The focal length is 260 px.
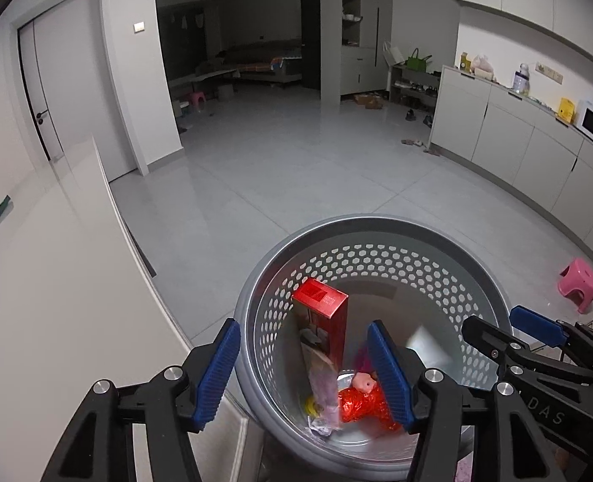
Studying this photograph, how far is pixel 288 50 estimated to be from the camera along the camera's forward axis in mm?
3889

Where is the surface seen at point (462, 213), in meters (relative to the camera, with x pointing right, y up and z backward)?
(1.063, 0.192, -1.416)

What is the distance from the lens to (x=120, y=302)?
0.188 meters

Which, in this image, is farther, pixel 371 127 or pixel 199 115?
pixel 199 115

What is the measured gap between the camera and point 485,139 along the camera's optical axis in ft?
5.127

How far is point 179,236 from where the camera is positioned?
4.492 feet

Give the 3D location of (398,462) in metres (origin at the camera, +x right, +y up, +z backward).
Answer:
(0.065, -0.140, -0.110)

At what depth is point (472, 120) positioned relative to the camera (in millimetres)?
1574

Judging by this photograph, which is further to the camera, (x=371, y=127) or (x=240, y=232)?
(x=371, y=127)

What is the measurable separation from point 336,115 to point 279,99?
1092 millimetres

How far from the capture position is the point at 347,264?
31.9cm

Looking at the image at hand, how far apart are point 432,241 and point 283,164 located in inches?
68.14

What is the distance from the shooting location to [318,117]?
8.683ft

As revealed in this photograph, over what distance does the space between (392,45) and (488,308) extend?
13.515 feet

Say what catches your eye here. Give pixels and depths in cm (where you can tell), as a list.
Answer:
- tall red box [325,313]: 25.7 cm
- white table [51,292]
- grey perforated trash basket [388,233]: 28.8 cm
- clear plastic wrapper [325,393]
- red crinkled wrapper [363,406]: 29.9 cm
- pink stool [578,284]

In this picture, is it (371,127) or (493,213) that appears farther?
(371,127)

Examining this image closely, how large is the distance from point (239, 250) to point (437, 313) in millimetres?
1089

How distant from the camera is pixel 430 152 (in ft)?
6.675
